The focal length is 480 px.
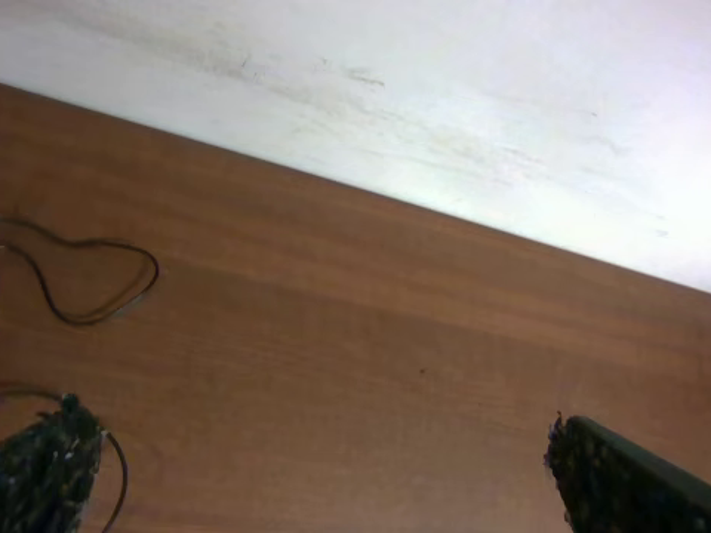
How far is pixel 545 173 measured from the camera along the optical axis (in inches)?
21.86

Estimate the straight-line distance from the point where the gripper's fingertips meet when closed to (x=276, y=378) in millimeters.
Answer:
419

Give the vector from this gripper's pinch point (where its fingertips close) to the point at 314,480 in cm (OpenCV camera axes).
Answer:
(-3.6, 17.9, 38.1)

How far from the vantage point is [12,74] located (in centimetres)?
49.2

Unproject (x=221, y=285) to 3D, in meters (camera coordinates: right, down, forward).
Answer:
(-0.144, 0.020, 0.512)

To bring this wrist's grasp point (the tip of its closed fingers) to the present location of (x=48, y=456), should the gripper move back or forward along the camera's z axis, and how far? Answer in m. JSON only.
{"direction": "back", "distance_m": 0.020}

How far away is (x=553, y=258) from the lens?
0.70m

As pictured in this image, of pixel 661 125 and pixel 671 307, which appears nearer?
pixel 661 125

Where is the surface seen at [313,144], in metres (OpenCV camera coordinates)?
(-0.049, -0.140, 0.552)

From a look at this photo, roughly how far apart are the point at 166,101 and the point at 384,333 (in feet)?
1.15

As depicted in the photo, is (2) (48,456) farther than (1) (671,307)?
No

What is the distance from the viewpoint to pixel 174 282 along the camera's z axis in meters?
0.49

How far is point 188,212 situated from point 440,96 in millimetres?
293

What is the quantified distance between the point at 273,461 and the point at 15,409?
235mm

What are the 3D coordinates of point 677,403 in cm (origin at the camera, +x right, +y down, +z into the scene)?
(45.0, 19.2, 68.2)

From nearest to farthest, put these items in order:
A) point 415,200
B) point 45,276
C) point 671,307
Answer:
point 45,276 → point 415,200 → point 671,307

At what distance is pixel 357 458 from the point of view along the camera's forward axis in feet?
1.64

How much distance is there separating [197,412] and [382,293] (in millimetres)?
246

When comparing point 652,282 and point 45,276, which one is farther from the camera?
point 652,282

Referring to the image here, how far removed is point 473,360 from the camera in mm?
590

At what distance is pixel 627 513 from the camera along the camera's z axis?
78 millimetres

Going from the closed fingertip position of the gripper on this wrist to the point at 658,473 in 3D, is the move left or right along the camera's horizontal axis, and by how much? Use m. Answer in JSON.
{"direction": "right", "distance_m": 0.049}

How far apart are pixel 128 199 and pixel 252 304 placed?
0.577ft

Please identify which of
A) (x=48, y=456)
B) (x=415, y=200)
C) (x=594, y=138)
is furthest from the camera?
(x=415, y=200)

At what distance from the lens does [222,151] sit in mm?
569

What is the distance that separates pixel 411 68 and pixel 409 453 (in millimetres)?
390

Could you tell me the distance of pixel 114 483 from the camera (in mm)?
414
